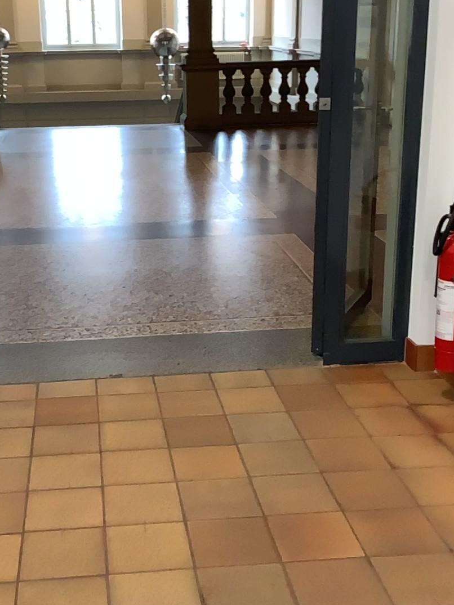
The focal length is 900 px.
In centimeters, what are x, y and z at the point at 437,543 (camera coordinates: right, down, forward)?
(62, 72, 275)

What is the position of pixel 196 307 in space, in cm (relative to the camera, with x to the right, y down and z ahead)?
(-17, 3, 488)

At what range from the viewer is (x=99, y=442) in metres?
3.34

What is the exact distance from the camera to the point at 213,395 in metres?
3.76

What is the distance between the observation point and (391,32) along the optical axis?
4421mm

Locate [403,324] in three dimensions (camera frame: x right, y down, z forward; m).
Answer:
(0.80, 0.10, 4.16)

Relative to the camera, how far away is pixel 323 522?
285 centimetres

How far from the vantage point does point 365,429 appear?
3.49 meters

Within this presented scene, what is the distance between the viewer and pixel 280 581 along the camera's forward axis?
8.39 feet

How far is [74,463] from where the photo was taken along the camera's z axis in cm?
318

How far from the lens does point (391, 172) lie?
14.7ft

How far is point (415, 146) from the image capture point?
387cm
